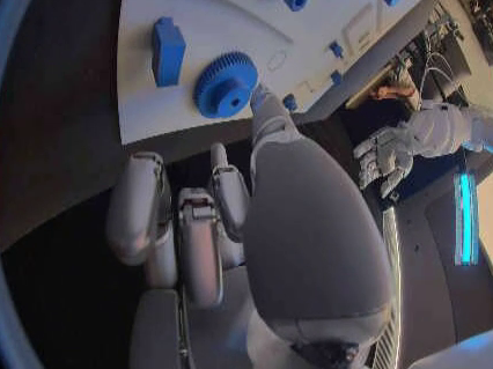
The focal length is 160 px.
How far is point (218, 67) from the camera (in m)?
0.107
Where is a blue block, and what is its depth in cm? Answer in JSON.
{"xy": [167, 50], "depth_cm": 5.6}
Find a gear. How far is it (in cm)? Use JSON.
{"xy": [225, 85], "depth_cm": 11.8}
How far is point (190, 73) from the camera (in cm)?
10.2
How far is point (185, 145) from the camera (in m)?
0.193
